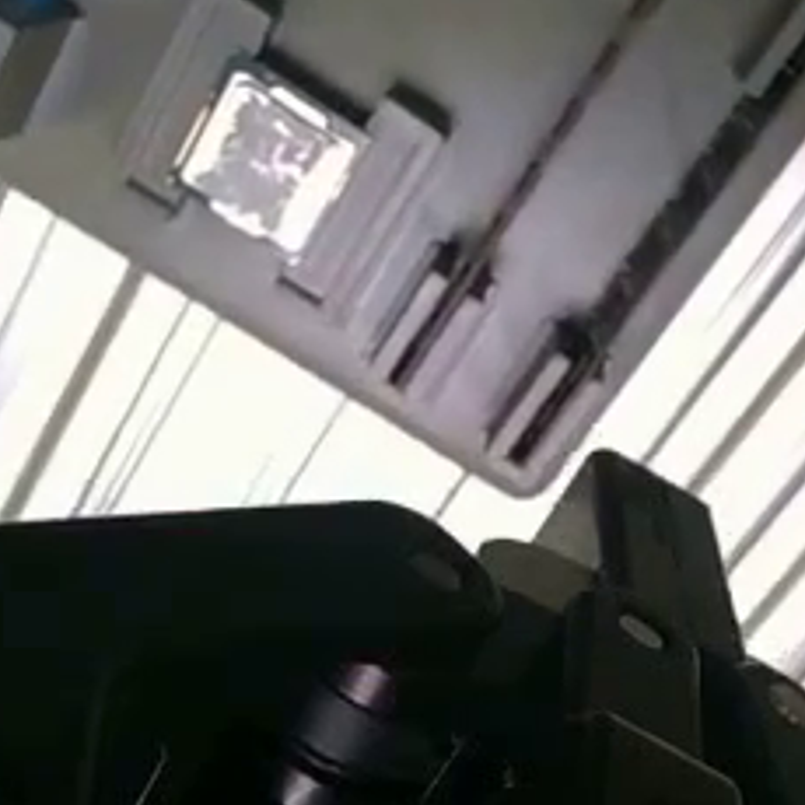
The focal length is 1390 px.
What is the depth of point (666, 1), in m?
0.317
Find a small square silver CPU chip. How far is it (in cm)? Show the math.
Pixel: (271, 155)
Edges: (205, 119), (335, 203)
Apparent size = sqrt((335 - 205)^2 + (203 - 119)^2) = 155 px
Actual size ≈ 3.5 cm
Depth = focal length * actual size / apparent size = 1390 * 3.5 / 155 = 31.4 cm
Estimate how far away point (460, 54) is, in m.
0.325
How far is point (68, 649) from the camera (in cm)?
8.7
